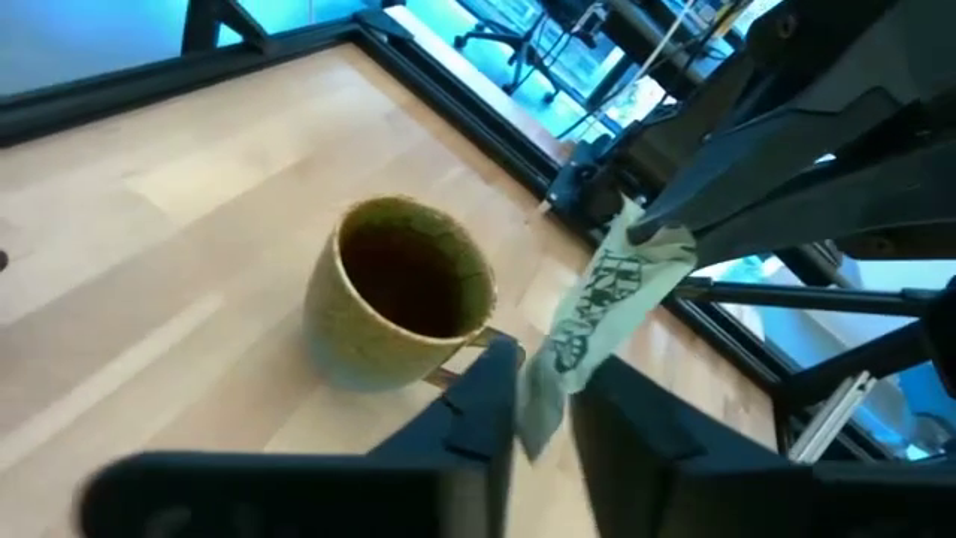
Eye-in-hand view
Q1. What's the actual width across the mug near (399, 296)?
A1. 0.109 metres

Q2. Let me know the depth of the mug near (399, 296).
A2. 0.343 metres

